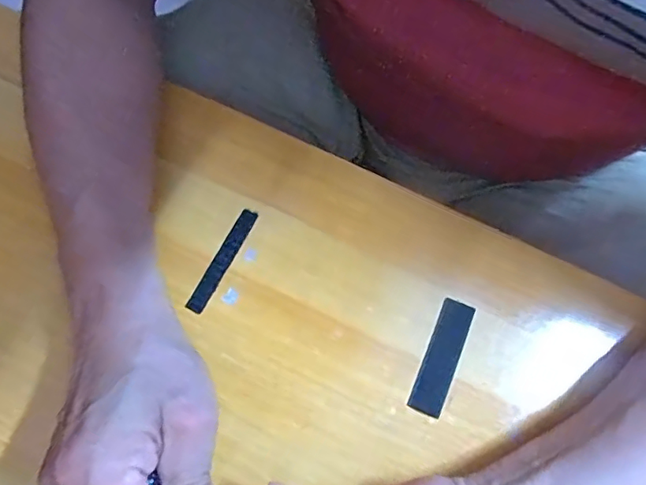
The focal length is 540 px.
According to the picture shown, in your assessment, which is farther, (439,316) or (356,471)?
(439,316)

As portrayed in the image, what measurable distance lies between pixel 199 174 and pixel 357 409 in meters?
0.177

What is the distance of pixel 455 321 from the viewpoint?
335 millimetres

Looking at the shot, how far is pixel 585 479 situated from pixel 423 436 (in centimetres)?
8.5

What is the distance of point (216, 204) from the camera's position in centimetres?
34.5

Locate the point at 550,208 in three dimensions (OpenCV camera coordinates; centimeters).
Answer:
(17.5, -2.7, 42.8)

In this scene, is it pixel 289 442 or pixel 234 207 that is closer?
pixel 289 442

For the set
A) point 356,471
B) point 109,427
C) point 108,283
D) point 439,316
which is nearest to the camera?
point 109,427

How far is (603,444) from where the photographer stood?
267 millimetres

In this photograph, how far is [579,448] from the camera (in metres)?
0.269

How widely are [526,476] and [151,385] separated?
179mm

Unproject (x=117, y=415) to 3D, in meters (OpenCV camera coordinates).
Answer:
(-0.082, 0.069, 0.210)

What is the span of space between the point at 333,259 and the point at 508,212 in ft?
0.587

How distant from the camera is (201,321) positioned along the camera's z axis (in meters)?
0.318

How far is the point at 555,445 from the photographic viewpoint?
0.906ft

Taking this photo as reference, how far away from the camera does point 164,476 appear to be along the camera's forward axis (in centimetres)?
22.5

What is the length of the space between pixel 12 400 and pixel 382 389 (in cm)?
21.3

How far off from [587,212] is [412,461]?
235 mm

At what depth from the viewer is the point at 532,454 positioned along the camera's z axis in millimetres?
276

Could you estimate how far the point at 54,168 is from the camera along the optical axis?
28.1cm

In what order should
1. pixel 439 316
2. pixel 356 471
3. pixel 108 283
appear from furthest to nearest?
pixel 439 316
pixel 356 471
pixel 108 283

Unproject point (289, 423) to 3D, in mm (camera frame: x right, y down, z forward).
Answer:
(-19, 104, 309)
